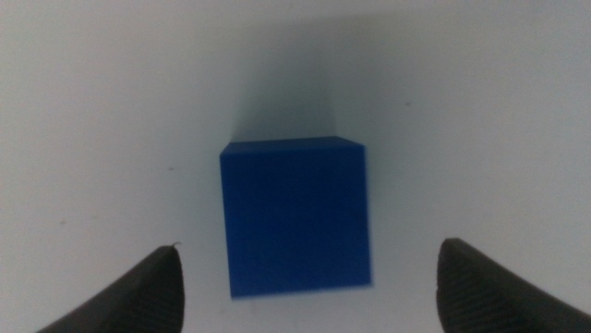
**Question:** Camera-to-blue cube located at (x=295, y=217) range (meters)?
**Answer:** 0.144

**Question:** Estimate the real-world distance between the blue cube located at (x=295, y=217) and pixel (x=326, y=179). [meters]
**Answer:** 0.017

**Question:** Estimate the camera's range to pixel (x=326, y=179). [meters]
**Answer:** 0.144

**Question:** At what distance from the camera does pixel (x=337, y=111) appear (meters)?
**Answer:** 0.191

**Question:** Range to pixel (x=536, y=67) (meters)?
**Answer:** 0.197

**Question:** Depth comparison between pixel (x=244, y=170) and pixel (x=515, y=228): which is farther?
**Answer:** pixel (x=515, y=228)

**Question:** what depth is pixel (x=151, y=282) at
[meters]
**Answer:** 0.097

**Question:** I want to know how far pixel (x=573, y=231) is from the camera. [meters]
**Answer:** 0.209

